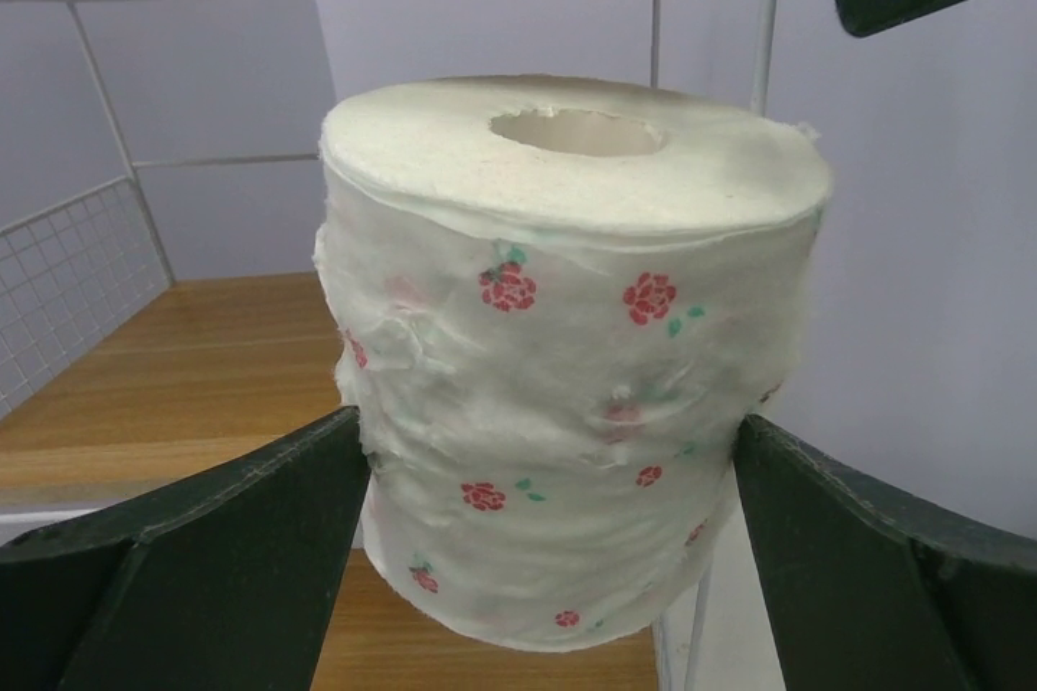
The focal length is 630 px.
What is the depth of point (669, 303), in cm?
9.5
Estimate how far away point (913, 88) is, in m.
0.431
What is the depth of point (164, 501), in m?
0.087
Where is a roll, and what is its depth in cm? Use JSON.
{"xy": [573, 219], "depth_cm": 8.9}
